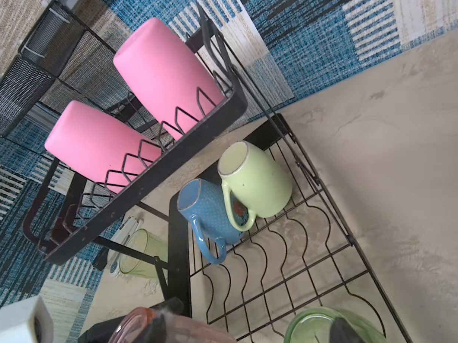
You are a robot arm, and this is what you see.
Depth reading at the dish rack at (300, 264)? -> Its depth is about 356mm.
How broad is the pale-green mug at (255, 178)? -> Probably around 93mm.
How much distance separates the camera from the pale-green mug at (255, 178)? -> Around 353mm.
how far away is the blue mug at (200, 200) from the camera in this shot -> It's about 370mm away.
